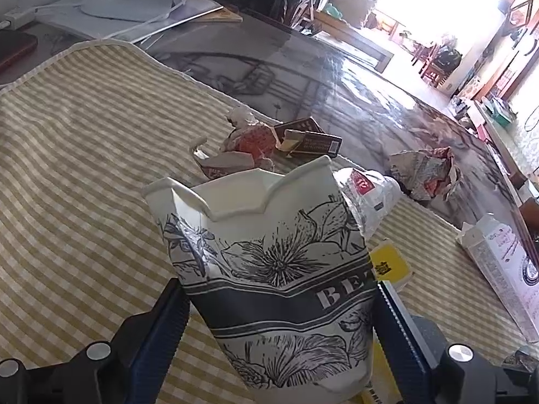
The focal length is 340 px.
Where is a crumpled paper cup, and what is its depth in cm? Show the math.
Position in the image: (275, 250)
Edge pixels: (198, 312), (365, 243)
Size in pixels = sqrt((365 - 198)^2 + (312 - 243)^2) = 181 px
Actual size: about 5.5 cm
Distance = focal length * actual size / size in pixels = 340 * 5.5 / 181 = 10.3 cm
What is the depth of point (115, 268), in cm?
17.4
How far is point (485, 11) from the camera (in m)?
3.684
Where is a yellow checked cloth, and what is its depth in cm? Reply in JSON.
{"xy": [35, 218], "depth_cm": 16.7}
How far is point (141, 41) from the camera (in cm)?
36.2
